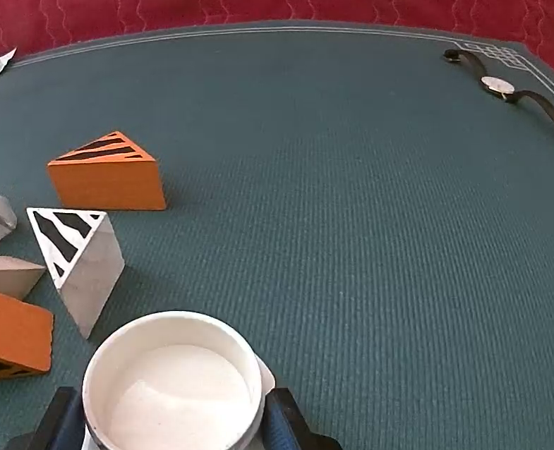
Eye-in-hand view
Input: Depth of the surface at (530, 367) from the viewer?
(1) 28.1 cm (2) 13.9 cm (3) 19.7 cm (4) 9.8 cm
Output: (2)
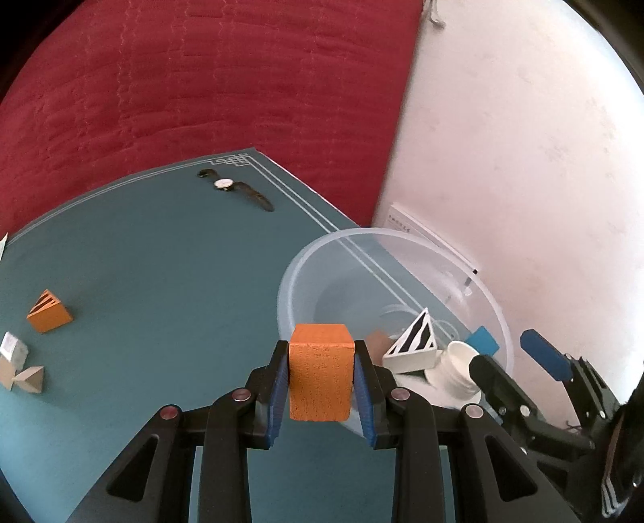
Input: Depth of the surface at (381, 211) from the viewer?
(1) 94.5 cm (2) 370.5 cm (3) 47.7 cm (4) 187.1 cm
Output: (1)
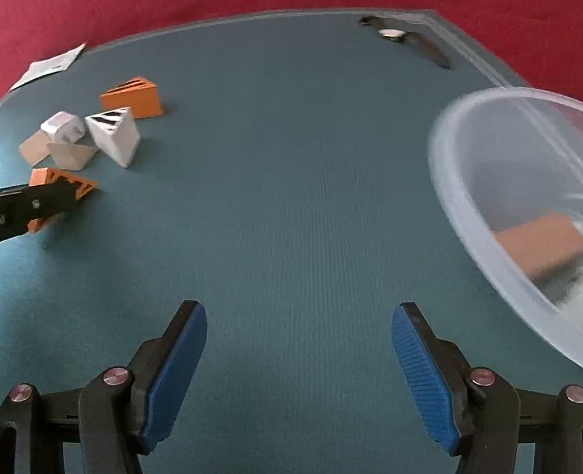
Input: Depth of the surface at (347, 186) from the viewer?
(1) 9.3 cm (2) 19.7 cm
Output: (2)
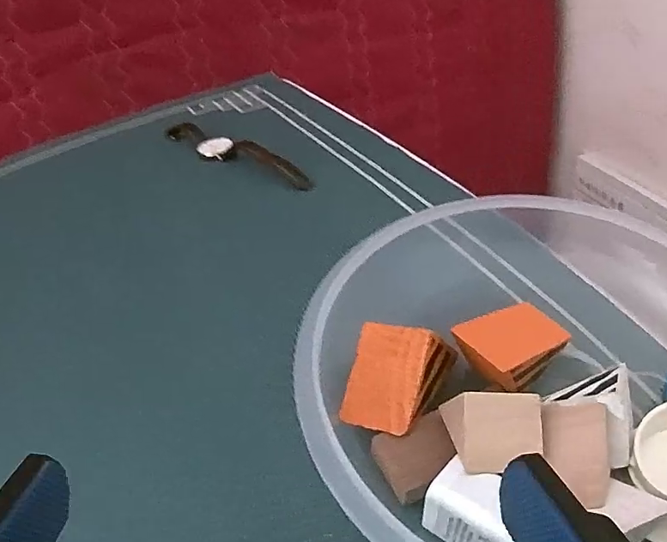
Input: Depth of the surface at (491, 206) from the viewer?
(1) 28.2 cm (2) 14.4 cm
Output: (1)
